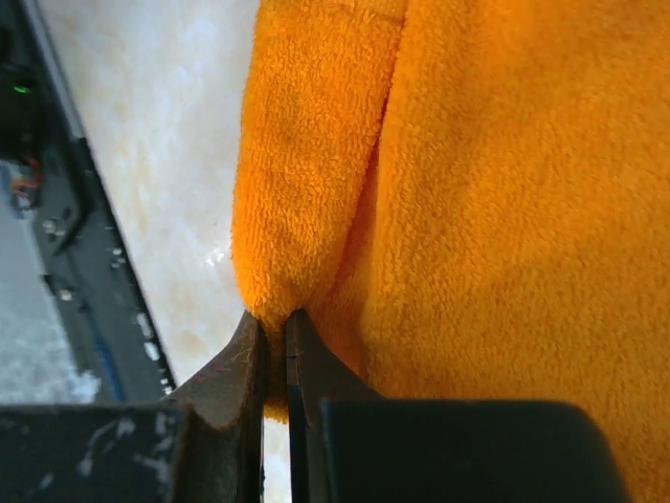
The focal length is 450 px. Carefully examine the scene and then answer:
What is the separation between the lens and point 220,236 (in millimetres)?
202

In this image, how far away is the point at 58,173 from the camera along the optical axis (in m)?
0.282

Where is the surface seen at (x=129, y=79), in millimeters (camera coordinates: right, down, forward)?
(-111, -93, 234)

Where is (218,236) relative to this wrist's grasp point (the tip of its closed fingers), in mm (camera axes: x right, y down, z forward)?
(-37, -28, 56)

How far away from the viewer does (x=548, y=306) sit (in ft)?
0.361

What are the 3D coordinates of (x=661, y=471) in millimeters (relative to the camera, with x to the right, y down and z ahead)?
(70, 47, 102)

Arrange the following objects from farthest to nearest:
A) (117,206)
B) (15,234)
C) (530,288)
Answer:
1. (15,234)
2. (117,206)
3. (530,288)

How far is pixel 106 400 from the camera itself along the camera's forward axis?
290 millimetres

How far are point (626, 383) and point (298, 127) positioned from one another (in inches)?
3.88

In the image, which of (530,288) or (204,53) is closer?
(530,288)

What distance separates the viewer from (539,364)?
112 millimetres

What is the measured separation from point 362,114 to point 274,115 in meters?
0.024

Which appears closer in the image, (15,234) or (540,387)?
(540,387)

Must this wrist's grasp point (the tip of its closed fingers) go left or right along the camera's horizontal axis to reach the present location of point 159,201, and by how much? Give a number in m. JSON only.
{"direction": "left", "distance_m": 0.075}

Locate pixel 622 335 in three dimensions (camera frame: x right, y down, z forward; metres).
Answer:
(0.063, 0.018, 0.104)

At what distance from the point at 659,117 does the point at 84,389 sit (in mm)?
351

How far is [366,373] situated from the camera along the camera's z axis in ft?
0.429

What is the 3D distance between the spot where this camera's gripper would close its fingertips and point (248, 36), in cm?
11.0

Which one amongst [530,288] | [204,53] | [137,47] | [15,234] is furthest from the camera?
[15,234]

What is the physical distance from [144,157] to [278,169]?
0.143 metres

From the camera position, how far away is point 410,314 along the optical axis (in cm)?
12.3

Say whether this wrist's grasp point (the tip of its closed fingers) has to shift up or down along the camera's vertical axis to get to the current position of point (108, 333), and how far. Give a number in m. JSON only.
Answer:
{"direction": "down", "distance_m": 0.033}

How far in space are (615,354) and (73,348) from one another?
33.0cm

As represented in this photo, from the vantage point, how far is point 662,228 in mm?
99

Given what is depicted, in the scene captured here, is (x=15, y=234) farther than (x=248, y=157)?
Yes

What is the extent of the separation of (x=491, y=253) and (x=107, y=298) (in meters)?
0.249

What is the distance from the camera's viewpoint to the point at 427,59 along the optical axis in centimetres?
11.6
